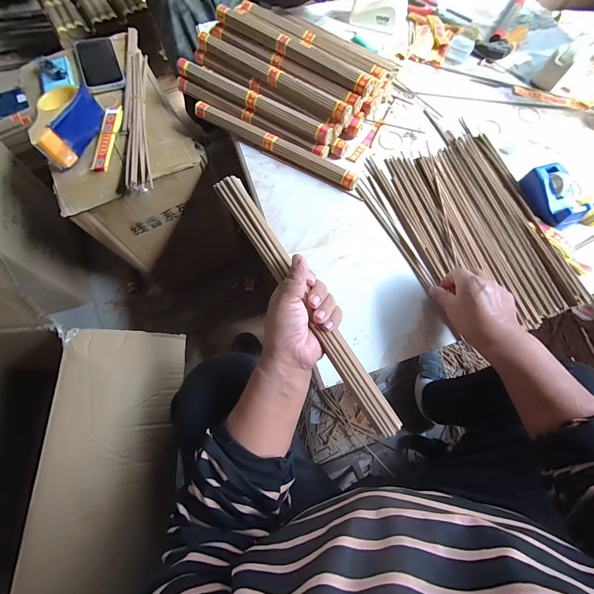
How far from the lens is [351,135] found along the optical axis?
51.7 cm

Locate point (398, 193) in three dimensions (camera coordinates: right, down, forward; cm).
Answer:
(16.9, -17.3, 47.2)

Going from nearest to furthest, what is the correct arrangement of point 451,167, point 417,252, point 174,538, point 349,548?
1. point 349,548
2. point 174,538
3. point 417,252
4. point 451,167

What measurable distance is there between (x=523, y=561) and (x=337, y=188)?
464 mm

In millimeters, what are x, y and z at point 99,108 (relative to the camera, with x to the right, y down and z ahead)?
(-377, -358, 539)

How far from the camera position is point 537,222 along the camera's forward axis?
0.43 meters

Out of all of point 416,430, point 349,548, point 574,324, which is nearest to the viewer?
point 349,548

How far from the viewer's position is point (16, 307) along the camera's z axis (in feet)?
1.19

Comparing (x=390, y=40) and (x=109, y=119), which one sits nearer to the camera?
(x=109, y=119)

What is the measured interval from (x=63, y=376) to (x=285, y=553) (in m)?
0.36

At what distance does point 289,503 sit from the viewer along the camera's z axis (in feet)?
0.97

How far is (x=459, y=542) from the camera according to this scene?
193 millimetres

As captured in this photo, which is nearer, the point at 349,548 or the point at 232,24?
the point at 349,548

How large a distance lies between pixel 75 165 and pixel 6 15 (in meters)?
1.15

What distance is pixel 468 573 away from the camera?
175 millimetres

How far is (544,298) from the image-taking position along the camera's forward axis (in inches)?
15.88

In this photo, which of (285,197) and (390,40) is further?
(390,40)

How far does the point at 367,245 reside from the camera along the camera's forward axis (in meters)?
0.44

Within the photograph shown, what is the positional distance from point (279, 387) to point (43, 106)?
2.092 feet

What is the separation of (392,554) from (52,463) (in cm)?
39.8

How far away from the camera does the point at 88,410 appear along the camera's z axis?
38.0cm

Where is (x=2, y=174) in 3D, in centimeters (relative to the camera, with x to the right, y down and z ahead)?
(-65.7, -27.4, 63.0)

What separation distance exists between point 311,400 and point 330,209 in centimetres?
51.5
